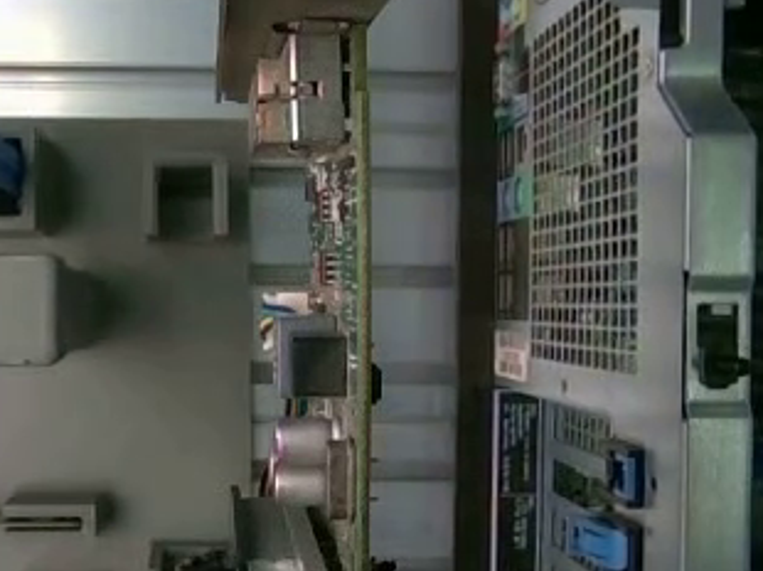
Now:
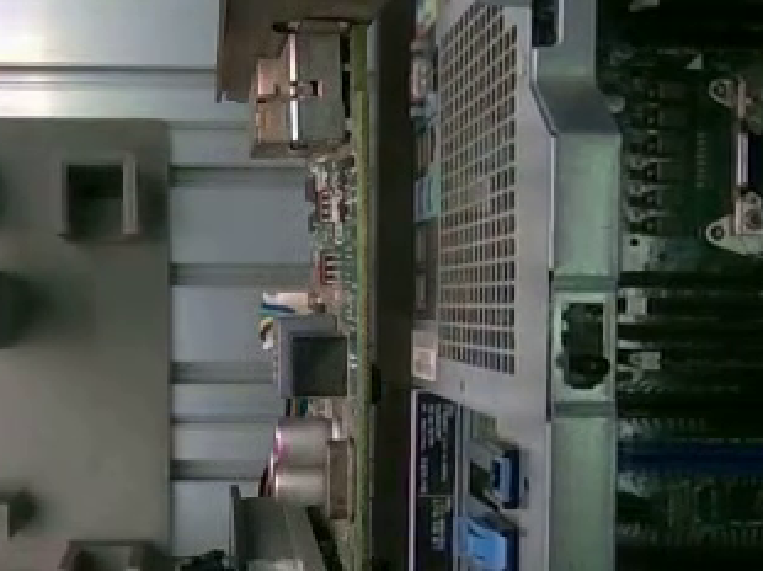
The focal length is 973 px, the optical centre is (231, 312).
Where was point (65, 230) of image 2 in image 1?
[153, 231]
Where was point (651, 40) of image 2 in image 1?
[734, 41]
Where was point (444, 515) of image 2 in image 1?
[526, 514]
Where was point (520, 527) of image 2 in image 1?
[645, 527]
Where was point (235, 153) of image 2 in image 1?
hidden
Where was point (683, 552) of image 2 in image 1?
out of view
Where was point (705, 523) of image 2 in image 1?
out of view
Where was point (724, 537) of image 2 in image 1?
out of view
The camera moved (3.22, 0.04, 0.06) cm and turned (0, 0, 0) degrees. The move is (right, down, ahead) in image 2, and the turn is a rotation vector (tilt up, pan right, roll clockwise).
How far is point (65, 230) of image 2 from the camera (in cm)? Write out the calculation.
Match in image 1: (153, 231)
Lens distortion: small
Corrected for the turn = (153, 231) rotated by (0, 0, 0) degrees = (153, 231)
Parallax in x = 153 - 65 = 88 px
Pixels from centre = 153 - 231 = -78 px
Depth = (focal length · move right - pixels from centre · move ahead) / parallax = (973 · 3.22 - (-78) · 0.06) / 88 = (3133.06 - (-4.68)) / 88 = 3137.74 / 88 = 35.7 cm
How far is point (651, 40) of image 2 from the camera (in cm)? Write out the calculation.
Match in image 1: (734, 41)
Lens distortion: small
Corrected for the turn = (734, 41) rotated by (0, 0, 0) degrees = (734, 41)
Parallax in x = 734 - 651 = 83 px
Pixels from centre = 734 - 231 = 503 px
Depth = (focal length · move right - pixels from centre · move ahead) / parallax = (973 · 3.22 - 503 · 0.06) / 83 = (3133.06 - 30.18) / 83 = 3102.88 / 83 = 37.4 cm
